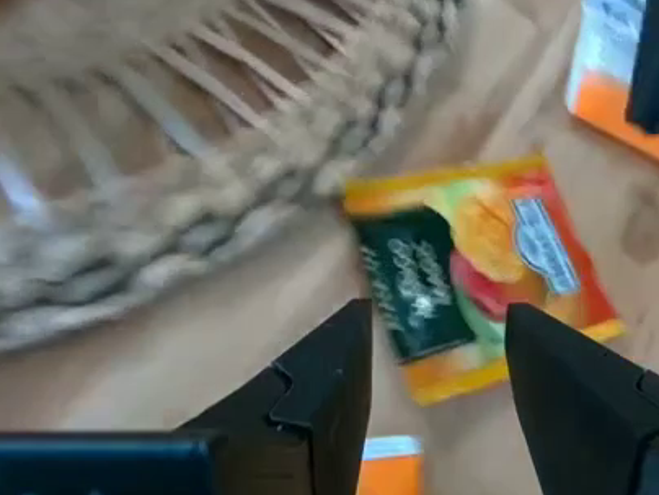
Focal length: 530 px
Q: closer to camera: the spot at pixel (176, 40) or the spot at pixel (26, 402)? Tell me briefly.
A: It's the spot at pixel (26, 402).
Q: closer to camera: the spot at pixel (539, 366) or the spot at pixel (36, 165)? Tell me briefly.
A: It's the spot at pixel (539, 366).
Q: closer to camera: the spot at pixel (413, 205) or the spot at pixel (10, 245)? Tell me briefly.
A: It's the spot at pixel (10, 245).
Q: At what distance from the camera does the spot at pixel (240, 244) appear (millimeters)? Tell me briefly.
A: It's 138 mm away.
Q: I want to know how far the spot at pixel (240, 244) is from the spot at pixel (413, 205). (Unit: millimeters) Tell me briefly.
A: 51 mm or so.
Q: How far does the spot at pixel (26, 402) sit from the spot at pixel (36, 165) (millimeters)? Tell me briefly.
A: Around 55 mm, point to point.
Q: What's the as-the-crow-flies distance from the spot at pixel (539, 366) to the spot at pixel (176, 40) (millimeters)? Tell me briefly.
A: Best guess: 134 mm.
